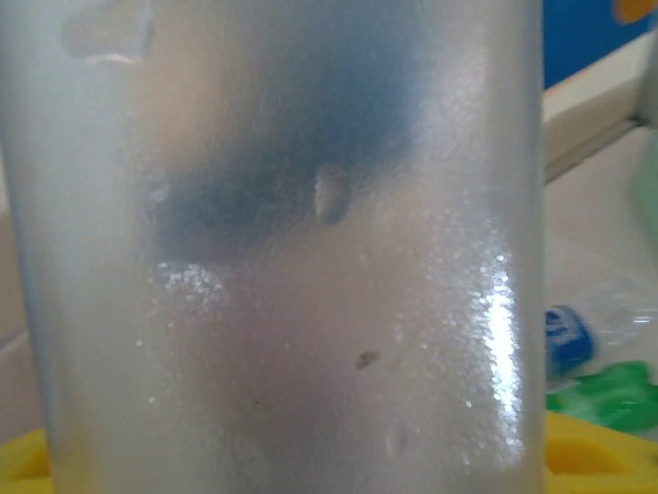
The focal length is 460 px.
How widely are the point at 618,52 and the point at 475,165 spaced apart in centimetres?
76.5

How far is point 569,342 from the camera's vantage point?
1.480 ft

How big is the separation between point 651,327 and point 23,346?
1.944ft

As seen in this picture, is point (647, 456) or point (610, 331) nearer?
point (647, 456)

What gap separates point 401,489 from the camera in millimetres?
57

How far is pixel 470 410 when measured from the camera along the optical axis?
6.0cm

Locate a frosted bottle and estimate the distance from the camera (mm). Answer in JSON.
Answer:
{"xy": [271, 257], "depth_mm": 55}

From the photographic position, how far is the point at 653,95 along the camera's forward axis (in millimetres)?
723

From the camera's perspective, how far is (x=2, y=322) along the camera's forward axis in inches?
16.00

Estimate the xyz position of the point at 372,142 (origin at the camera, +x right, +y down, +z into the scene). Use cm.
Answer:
(0.5, -1.3, 5.7)

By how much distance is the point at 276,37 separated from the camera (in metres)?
0.054

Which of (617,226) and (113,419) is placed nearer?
(113,419)

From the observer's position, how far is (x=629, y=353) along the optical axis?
49.0 cm

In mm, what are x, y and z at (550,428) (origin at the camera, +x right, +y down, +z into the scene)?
(35, 29, 72)

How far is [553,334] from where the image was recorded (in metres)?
0.455

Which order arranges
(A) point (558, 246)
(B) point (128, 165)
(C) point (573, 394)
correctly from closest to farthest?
(B) point (128, 165) → (C) point (573, 394) → (A) point (558, 246)
